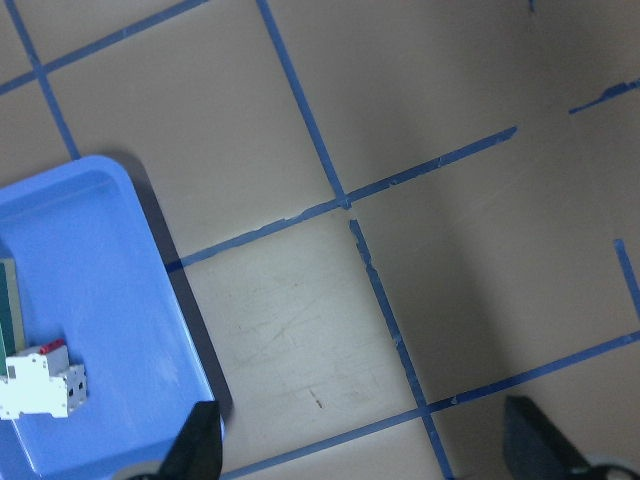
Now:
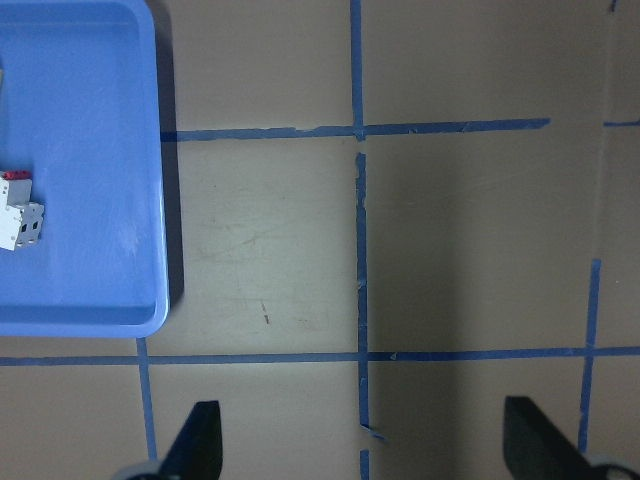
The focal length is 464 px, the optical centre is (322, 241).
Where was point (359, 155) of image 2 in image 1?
[351, 222]
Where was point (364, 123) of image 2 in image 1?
[345, 192]
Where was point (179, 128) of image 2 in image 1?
[181, 255]
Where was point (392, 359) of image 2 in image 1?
[453, 404]
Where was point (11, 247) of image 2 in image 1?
[65, 414]
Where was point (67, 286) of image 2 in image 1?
[126, 433]
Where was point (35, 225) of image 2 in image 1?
[80, 385]
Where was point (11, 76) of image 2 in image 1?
[23, 261]
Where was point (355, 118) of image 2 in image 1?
[335, 191]
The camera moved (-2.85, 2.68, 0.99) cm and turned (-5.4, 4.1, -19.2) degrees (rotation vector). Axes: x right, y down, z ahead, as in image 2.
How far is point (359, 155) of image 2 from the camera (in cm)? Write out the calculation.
In image 1: (351, 222)
Lens distortion: small
Without the rotation = (351, 222) rotated by (5.4, -4.1, 19.2) degrees = (330, 184)
Shift in x = 330 - 359 = -29 px
Pixels from centre = 330 - 322 = 8 px
Depth = (focal length * move right - pixels from centre * move ahead) / shift = (464 * (-2.85) - 8 * 0.99) / (-29) = (-1322.4 - 7.92) / (-29) = -1330.32 / (-29) = 45.9 cm
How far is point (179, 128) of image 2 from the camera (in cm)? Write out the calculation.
In image 1: (181, 255)
Lens distortion: small
Without the rotation = (181, 255) rotated by (5.4, -4.1, 19.2) degrees = (154, 157)
Shift in y = 157 - 128 = 29 px
Pixels from centre = 157 - 241 = -84 px
Depth = (focal length * move down - pixels from centre * move ahead) / shift = (464 * 2.68 - (-84) * 0.99) / 29 = (1243.52 - (-83.16)) / 29 = 1326.68 / 29 = 45.7 cm
